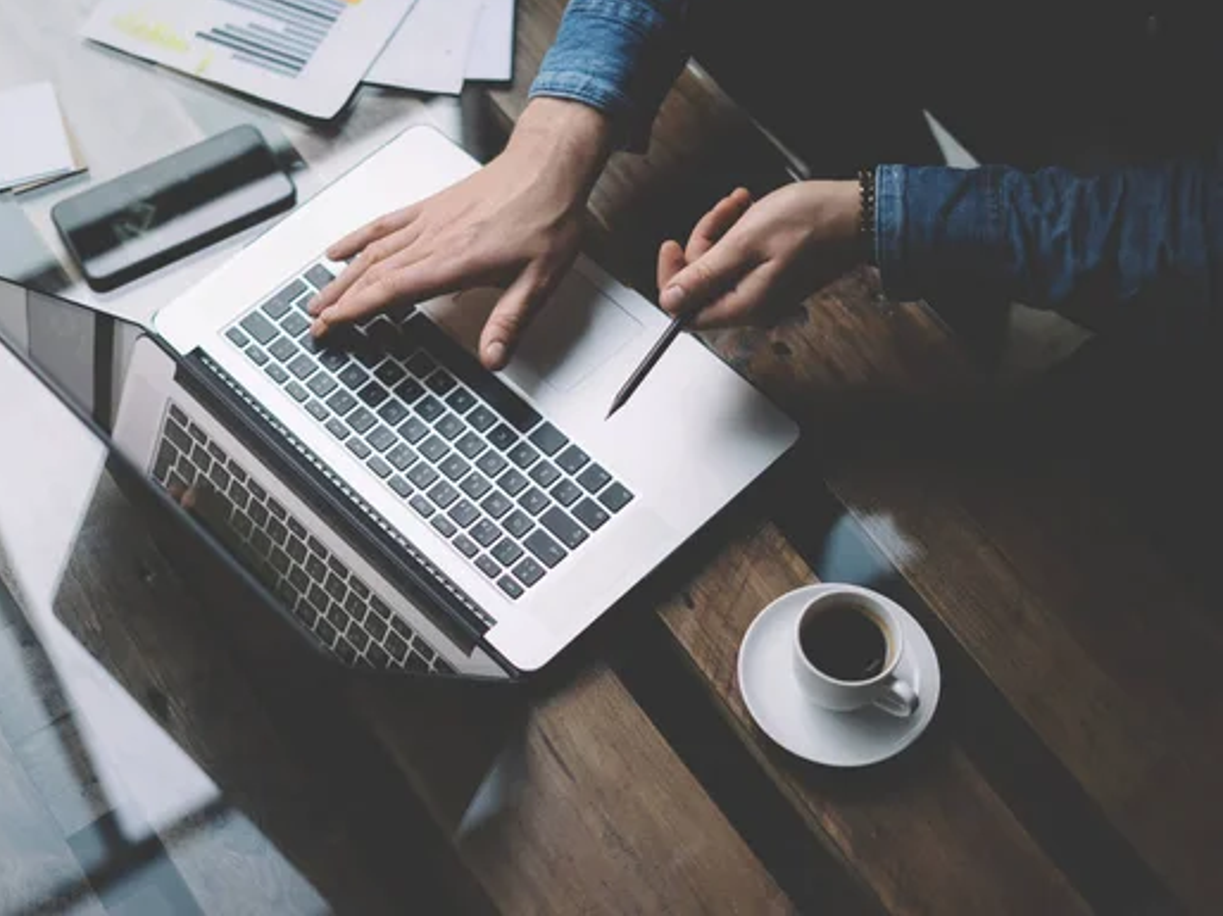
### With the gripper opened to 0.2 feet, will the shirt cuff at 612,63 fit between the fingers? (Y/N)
N

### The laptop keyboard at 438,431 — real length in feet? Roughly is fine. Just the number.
1

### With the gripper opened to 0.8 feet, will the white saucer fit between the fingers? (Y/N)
Y

